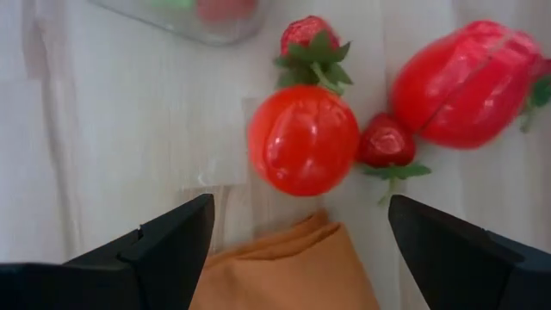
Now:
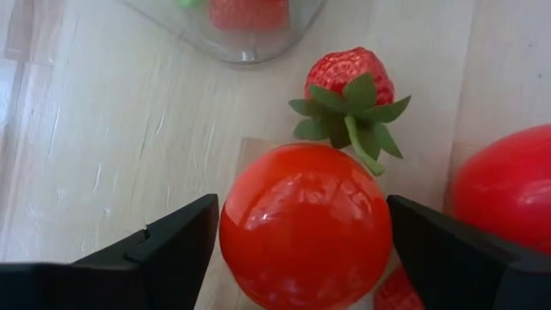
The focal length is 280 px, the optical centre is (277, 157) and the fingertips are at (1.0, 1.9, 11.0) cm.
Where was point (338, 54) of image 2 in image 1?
[299, 21]
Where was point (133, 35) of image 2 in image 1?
[136, 40]
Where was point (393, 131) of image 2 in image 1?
[344, 66]
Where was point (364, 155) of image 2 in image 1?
[330, 84]
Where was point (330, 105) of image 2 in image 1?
[302, 56]
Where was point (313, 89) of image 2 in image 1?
[290, 48]
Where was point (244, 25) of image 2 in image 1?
[229, 14]
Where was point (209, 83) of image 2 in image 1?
[206, 64]
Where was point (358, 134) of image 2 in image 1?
[323, 72]
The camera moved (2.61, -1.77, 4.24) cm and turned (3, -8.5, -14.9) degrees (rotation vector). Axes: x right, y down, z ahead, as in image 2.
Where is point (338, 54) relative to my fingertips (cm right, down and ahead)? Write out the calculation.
Same point in image 1: (299, 21)
Lens distortion: small
Without the rotation = (299, 21) rotated by (-3, 8.5, 14.9) degrees = (373, 50)
Disparity in x = 373 − 338 = 35 px
Pixels from centre = 373 − 277 = 96 px
Depth = (focal length × move right − pixels from centre × move ahead) ÷ disparity = (280 × 2.61 − 96 × 4.24) ÷ 35 = (730.8 − 407.04) ÷ 35 = 323.76 ÷ 35 = 9.3 cm
Right of the camera = (x − centre x) × depth ÷ focal length = (338 − 277) × 9.3 ÷ 280 = 2.0 cm
Down from the camera = (y − centre y) × depth ÷ focal length = (54 − 157) × 9.3 ÷ 280 = -3.4 cm
Offset = (right, down, depth) − fingertips = (2.0, -3.4, 9.3) − (1.0, 1.9, 11.0) = (1.0, -5.3, -1.7) cm
Between the fingers? no
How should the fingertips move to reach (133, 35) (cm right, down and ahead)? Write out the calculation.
Same point in image 1: (136, 40)
Lens distortion: small
Without the rotation = (136, 40) rotated by (-3, 8.5, 14.9) degrees = (216, 38)
Disparity in x = 216 − 133 = 83 px
Pixels from centre = 216 − 277 = -61 px
Depth = (focal length × move right − pixels from centre × move ahead) ÷ disparity = (280 × 2.61 − (-61) × 4.24) ÷ 83 = (730.8 − (-258.64)) ÷ 83 = 989.44 ÷ 83 = 11.9 cm
Right of the camera = (x − centre x) × depth ÷ focal length = (133 − 277) × 11.9 ÷ 280 = -6.1 cm
Down from the camera = (y − centre y) × depth ÷ focal length = (35 − 157) × 11.9 ÷ 280 = -5.2 cm
Offset = (right, down, depth) − fingertips = (-6.1, -5.2, 11.9) − (1.0, 1.9, 11.0) = (-7.1, -7.1, 0.9) cm
Between the fingers? no
